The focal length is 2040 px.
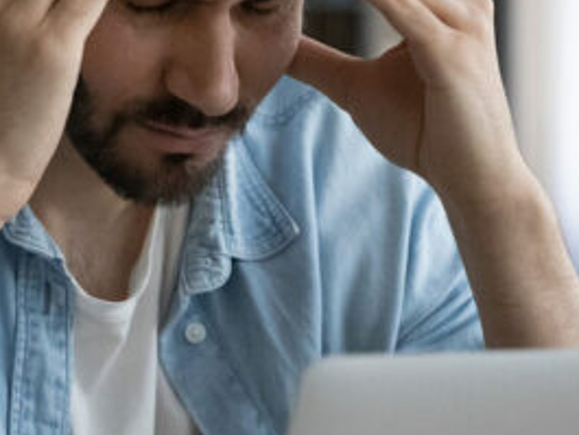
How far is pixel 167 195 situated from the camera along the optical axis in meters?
1.44

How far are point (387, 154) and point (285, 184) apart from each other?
0.32 ft

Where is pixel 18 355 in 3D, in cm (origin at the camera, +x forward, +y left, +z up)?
(139, 19, -9)

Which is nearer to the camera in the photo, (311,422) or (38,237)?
(311,422)

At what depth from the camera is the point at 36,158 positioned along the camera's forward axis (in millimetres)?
1219

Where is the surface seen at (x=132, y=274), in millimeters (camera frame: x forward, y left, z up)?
(1498, 116, -42)

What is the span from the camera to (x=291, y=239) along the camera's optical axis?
5.06 feet

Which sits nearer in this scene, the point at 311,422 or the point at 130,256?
the point at 311,422

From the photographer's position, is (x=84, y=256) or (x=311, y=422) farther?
(x=84, y=256)

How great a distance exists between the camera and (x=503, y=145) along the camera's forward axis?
1.44m

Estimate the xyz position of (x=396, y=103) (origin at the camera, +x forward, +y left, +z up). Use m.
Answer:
(1.51, -0.08, 0.08)

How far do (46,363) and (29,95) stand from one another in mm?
259

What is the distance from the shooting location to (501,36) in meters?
5.21

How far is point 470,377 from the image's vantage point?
861mm

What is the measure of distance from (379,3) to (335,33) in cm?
389

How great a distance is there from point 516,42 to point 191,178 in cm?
367

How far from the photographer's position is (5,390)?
1.39 metres

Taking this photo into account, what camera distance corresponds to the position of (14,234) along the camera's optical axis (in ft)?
4.62

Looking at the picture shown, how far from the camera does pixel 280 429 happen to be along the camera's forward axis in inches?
58.0

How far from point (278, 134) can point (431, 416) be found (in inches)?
30.4

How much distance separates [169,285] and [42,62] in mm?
328
